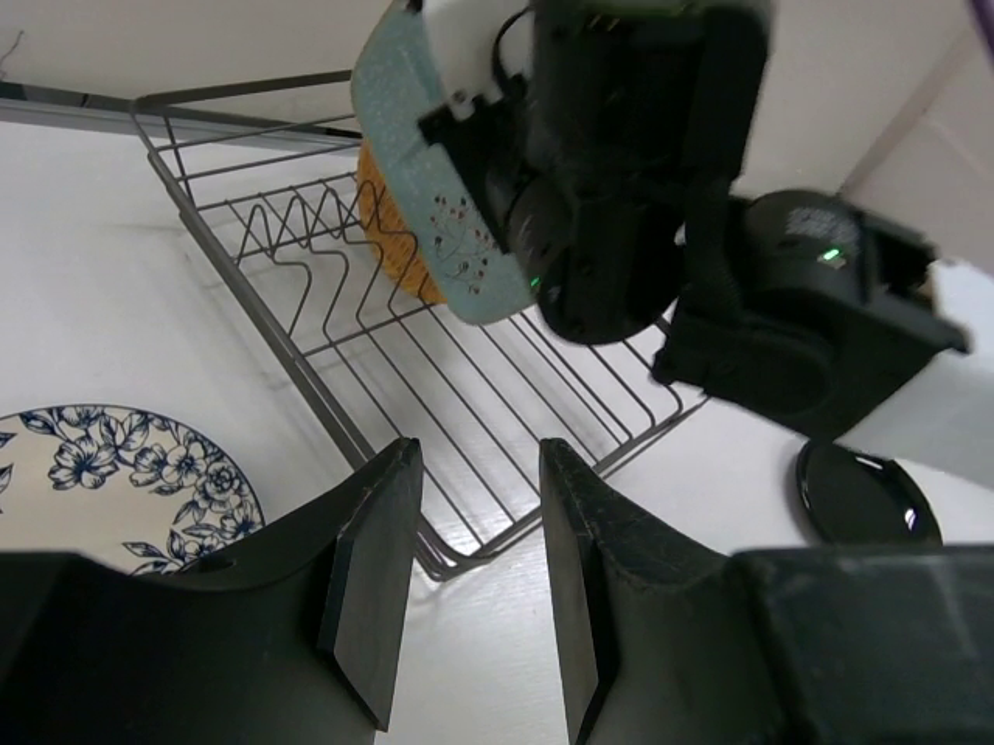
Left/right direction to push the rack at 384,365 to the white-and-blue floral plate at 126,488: left.
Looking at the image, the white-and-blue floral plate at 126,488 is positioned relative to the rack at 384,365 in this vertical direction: down.
